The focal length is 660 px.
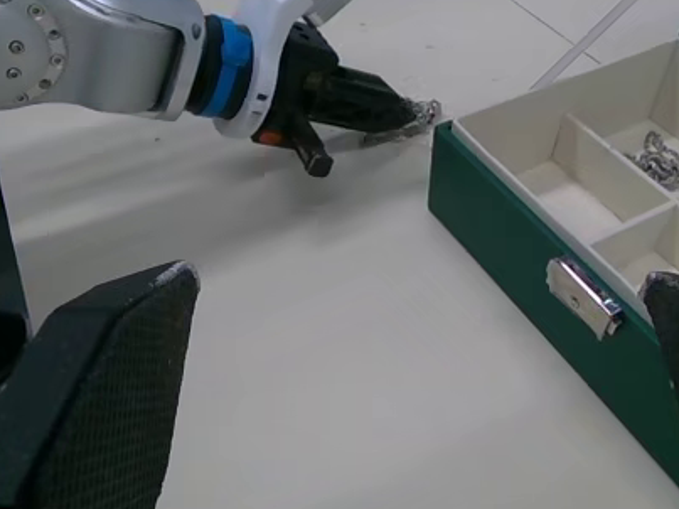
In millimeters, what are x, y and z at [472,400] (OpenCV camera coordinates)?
(57, 62, 280)

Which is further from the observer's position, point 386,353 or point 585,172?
point 585,172

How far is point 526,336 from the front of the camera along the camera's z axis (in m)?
0.30

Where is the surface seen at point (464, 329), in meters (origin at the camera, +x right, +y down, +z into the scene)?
(0.058, 0.035, 0.305)

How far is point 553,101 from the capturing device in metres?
0.34

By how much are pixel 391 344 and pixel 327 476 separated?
0.07 meters

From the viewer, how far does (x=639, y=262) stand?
0.32 m

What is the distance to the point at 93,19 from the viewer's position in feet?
0.89

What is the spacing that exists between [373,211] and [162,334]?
0.910 ft

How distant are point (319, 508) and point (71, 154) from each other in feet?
0.87

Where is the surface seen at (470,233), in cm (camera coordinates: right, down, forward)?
(6.6, -1.0, 32.6)

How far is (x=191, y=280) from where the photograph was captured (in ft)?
0.34

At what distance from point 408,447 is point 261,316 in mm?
94

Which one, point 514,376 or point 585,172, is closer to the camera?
point 514,376

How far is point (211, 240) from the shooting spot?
0.35 m

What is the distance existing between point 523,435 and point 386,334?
75 millimetres

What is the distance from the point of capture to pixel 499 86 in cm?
43.1

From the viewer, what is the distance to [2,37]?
0.823 ft

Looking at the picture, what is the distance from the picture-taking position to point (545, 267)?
0.28 m

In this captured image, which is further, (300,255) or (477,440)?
(300,255)

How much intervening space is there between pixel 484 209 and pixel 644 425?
0.12m
